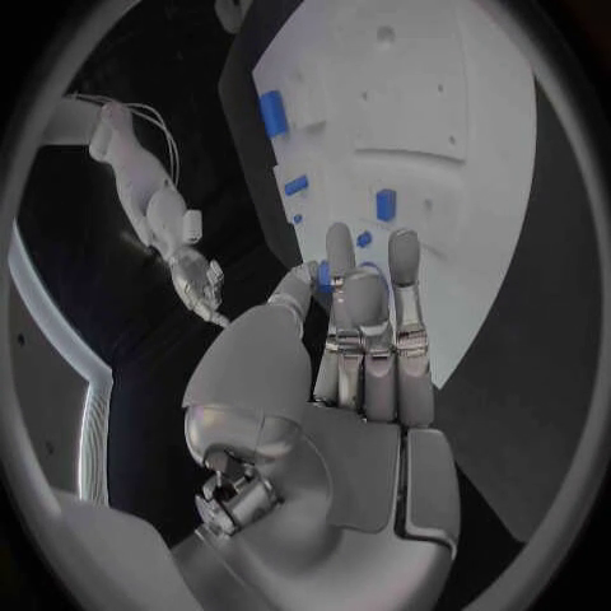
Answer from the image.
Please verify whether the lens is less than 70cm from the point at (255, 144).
Yes.
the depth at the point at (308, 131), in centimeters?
19.1cm.
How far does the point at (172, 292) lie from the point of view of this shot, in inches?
44.2in.
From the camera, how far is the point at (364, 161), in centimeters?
15.0cm.
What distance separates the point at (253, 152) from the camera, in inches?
15.1in.
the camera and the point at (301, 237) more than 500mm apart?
No.
